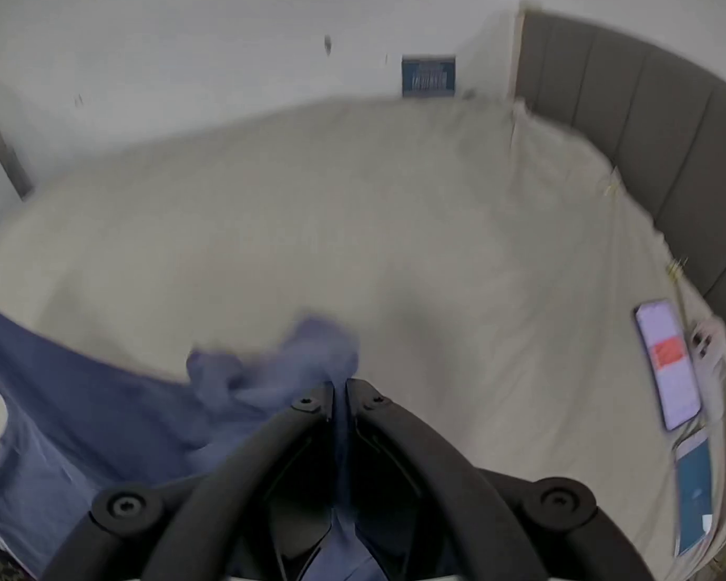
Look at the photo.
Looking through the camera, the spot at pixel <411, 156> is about 0.54m away.
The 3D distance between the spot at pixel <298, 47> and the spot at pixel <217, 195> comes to 0.58m.
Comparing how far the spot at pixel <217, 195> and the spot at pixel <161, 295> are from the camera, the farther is the spot at pixel <217, 195>.
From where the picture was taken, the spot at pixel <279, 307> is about 0.36m away.
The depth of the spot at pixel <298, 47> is 0.67m.
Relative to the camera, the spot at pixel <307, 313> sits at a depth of 0.35m.
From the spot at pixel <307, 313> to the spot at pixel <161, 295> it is 0.23m.
